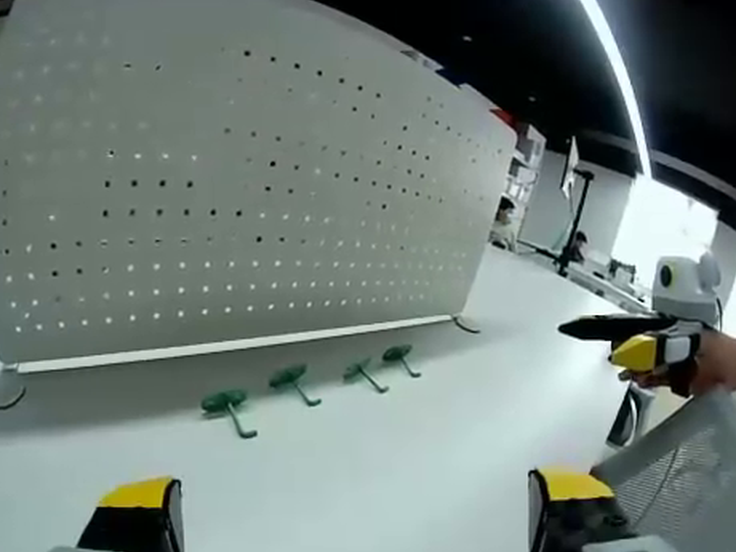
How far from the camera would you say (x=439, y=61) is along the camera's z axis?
3.30m

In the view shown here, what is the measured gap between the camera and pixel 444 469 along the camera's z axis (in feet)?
0.85

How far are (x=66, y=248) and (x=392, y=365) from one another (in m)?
0.39

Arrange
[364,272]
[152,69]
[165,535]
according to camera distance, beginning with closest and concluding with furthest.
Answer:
[165,535]
[152,69]
[364,272]

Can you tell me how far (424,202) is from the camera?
0.46m

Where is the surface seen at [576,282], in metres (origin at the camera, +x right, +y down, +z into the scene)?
(2.281, -0.004, 3.203)

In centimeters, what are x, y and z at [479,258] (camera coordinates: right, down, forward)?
(20.5, -3.6, 60.4)

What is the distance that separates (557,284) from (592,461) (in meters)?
1.39

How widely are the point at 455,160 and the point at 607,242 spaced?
529.3 centimetres

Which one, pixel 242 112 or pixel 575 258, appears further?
pixel 575 258

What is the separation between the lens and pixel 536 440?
1.058 ft

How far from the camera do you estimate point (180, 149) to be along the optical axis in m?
0.25

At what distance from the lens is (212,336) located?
33.5 centimetres

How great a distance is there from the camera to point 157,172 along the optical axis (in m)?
0.24

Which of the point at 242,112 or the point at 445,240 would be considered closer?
the point at 242,112

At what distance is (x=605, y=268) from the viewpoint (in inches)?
127.96

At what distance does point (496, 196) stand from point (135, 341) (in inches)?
22.94

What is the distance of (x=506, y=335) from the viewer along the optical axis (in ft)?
2.04

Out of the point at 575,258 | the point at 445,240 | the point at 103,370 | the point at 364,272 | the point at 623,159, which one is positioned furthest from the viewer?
the point at 623,159

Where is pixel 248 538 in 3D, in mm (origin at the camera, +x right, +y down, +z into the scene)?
(-75, 163, 156)

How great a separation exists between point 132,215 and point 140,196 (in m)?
0.02

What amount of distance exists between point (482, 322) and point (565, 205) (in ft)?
16.27

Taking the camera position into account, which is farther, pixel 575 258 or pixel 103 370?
pixel 575 258
